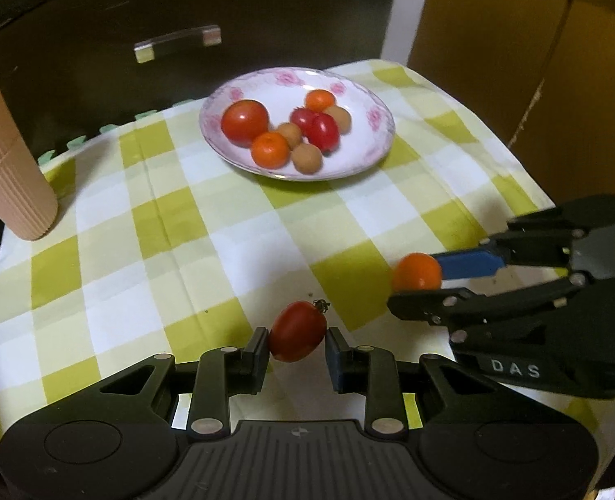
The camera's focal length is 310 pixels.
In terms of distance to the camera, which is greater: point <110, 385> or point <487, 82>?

point <487, 82>

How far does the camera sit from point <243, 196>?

roughly 249 mm

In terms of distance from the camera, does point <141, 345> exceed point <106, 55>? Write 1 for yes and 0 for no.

0

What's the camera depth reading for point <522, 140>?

roughly 593 mm

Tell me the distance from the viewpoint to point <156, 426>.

roughly 54 mm

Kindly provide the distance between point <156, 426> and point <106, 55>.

roughly 342 mm

